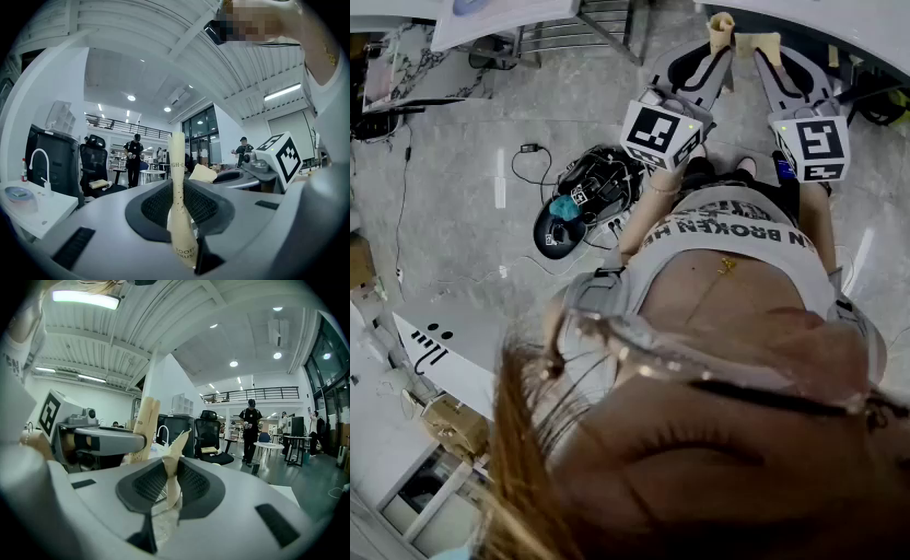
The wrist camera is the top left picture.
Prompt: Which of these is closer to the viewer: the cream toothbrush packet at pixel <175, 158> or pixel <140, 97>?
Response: the cream toothbrush packet at pixel <175, 158>

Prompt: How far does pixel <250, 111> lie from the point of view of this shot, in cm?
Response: about 243.3cm

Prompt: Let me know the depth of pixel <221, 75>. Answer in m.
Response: about 1.389m

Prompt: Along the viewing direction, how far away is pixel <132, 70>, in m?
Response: about 3.467m

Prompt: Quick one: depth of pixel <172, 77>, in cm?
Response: about 412.4cm

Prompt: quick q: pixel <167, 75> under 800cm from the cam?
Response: yes

